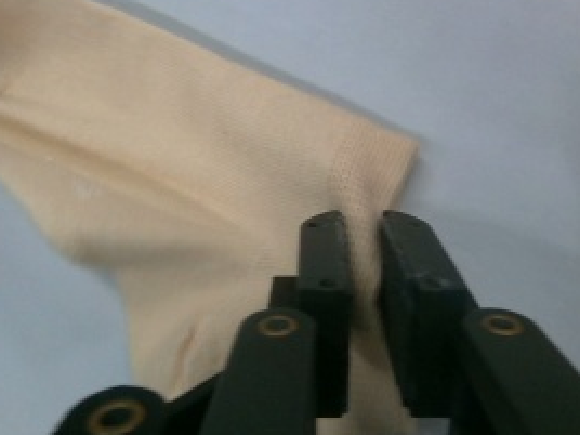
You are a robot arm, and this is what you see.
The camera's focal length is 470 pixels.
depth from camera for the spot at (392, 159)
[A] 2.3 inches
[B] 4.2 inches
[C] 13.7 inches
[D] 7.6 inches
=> [B]
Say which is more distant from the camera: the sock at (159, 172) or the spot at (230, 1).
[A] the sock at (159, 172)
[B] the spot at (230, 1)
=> [B]
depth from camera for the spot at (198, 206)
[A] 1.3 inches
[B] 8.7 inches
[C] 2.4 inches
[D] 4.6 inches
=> [D]
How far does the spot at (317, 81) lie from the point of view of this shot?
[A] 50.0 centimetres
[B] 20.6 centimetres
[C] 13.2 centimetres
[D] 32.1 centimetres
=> [C]
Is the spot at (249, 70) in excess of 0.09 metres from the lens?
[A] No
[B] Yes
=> [B]
